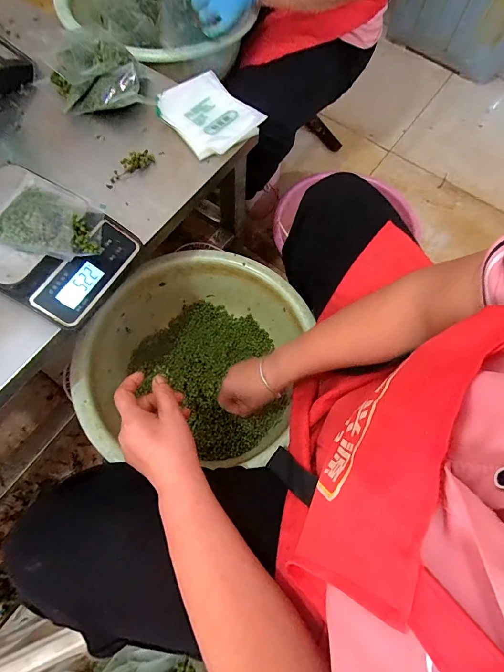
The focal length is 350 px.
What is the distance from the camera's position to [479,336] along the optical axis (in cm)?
22.1

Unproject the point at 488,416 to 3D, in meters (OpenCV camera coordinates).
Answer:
(0.128, 0.044, 0.190)

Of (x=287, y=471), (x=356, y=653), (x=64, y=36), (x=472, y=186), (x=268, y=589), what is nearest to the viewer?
(x=356, y=653)

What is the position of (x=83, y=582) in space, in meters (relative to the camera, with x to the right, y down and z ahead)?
(-0.158, 0.231, 0.328)

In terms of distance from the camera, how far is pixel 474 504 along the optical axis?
16.7cm

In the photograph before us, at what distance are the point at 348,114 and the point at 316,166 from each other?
205 mm

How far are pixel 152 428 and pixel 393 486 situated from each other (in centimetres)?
22.7

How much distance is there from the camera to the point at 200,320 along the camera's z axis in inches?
27.18

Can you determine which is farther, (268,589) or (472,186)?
(472,186)

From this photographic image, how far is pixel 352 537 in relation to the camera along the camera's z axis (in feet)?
0.762

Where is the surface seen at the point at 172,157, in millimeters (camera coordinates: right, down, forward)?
(-126, -281, 552)

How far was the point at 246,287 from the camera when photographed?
0.641 metres

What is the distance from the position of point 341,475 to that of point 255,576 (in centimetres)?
11.5

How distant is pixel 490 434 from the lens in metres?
0.188

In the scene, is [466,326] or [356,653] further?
[466,326]

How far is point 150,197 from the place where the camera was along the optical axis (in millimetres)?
509

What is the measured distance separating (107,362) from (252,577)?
0.418 meters

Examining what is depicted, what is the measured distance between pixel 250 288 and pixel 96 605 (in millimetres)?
483

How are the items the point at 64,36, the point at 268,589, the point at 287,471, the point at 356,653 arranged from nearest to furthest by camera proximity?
1. the point at 356,653
2. the point at 268,589
3. the point at 287,471
4. the point at 64,36

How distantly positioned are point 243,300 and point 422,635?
22.03 inches

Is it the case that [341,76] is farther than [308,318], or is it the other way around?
[341,76]

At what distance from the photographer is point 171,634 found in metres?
0.329

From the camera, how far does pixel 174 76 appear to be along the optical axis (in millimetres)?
637
